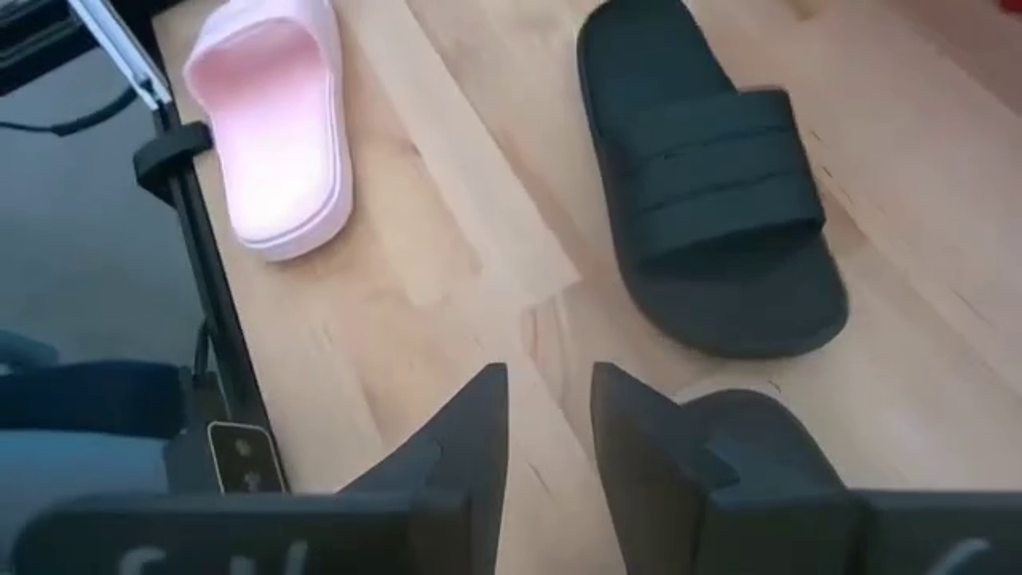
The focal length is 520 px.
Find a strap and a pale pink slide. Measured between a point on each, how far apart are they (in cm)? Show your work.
Strap: at (714, 174), depth: about 24.6 cm
Pale pink slide: at (264, 61), depth: about 34.5 cm
Difference in the image plane: about 28.1 cm
Depth difference = 34.5 - 24.6 = 9.9 cm
Total distance = sqrt(difference in the image plane^2 + depth difference^2) = sqrt(28.1^2 + 9.9^2) = 29.8 cm
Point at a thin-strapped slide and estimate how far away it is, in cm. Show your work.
Position in the image: (725, 262)
Opposite edges: (608, 203), (802, 150)
Size in pixels = sqrt((802 - 608)^2 + (203 - 150)^2) = 201 px
True size: about 9.6 cm
Distance = focal length * true size / size in pixels = 520 * 9.6 / 201 = 24.8 cm
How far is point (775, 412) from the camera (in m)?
0.236
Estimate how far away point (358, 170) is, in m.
0.350
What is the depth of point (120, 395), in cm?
28.3
